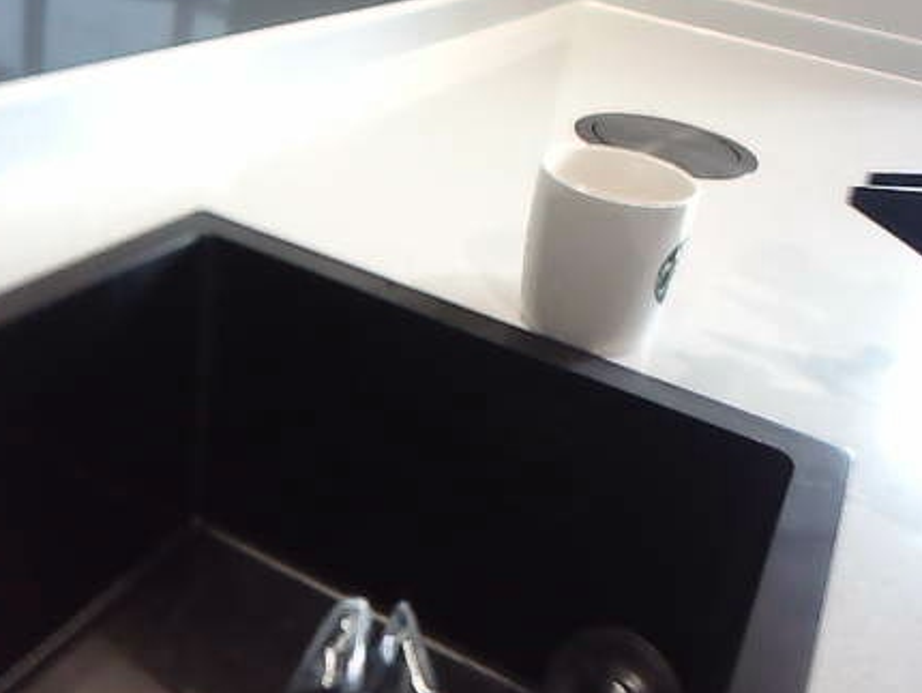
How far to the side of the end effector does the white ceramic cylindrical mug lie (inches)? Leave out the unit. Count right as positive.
3.0

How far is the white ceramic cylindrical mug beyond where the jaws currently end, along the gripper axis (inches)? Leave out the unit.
14.9

